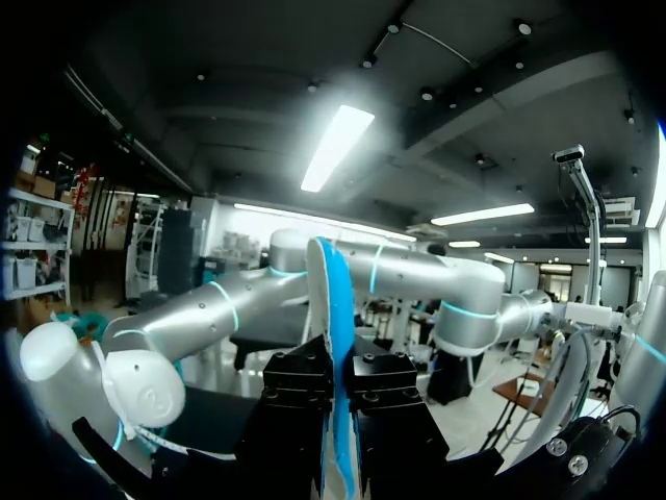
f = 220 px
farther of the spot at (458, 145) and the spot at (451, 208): The spot at (451, 208)
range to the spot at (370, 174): 330 cm
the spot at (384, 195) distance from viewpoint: 439 cm
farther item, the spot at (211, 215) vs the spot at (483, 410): The spot at (211, 215)
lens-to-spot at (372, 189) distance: 422 cm
